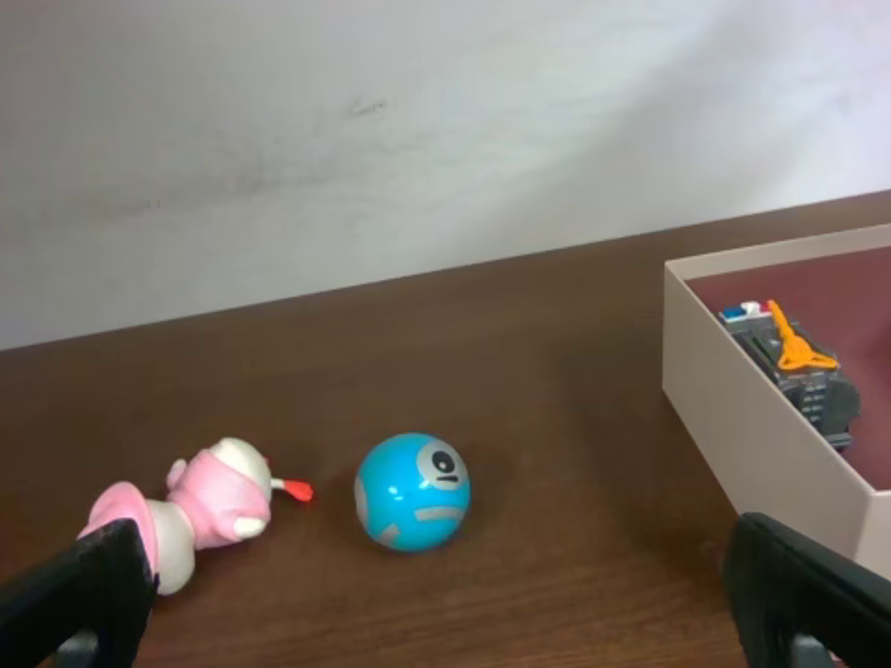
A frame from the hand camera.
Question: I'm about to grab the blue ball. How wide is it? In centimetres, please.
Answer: My estimate is 5.6 centimeters.

